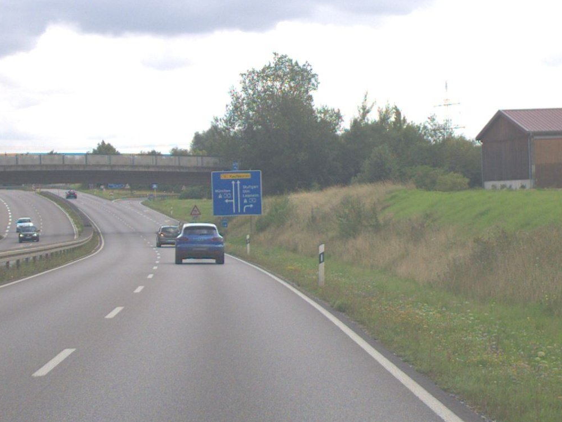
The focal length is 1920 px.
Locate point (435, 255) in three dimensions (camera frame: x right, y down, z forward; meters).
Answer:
(4.60, 1.31, 57.10)

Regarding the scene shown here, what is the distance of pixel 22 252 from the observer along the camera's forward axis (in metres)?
57.3

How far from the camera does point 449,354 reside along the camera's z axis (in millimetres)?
21288

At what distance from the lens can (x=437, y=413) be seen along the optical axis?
1540cm

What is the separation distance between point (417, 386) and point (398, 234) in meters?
55.4

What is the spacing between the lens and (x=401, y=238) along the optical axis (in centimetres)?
7209

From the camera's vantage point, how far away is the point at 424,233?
64.9 metres

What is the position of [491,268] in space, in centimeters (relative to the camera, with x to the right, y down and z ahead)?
(495, 135, 4513)

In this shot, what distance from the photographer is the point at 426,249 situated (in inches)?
2409

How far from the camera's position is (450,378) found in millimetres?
18911

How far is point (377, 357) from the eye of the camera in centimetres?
2165

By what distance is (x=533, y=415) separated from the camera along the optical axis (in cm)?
1491

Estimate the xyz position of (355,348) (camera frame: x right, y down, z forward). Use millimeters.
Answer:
(915, 1667, 23400)
